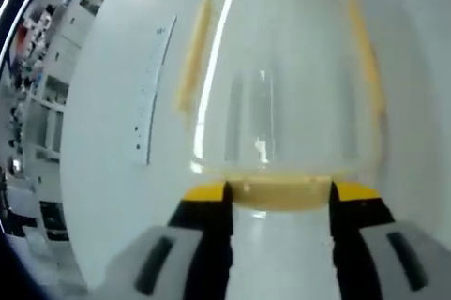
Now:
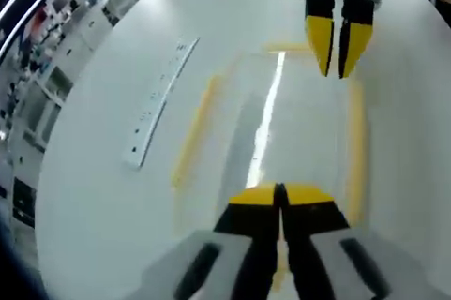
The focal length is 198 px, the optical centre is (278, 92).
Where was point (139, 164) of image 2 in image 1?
[145, 161]
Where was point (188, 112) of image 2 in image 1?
[179, 100]
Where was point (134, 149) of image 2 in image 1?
[138, 147]
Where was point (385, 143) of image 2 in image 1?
[378, 114]
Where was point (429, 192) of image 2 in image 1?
[423, 163]
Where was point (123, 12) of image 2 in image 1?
out of view
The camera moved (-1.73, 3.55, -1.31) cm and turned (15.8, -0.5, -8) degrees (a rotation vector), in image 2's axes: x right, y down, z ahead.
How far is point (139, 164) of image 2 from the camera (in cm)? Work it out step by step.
In image 1: (145, 161)
Lens distortion: too large to triangulate
Depth ≈ 23.4 cm
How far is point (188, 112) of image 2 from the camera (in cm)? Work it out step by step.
In image 1: (179, 100)
Lens distortion: too large to triangulate
Depth ≈ 27.8 cm
